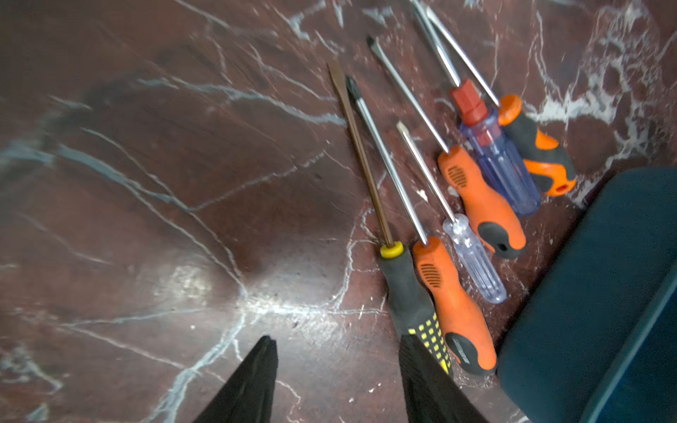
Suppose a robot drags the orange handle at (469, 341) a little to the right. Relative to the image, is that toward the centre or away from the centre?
Away from the centre.
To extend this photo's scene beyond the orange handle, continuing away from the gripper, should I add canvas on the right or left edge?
Right.
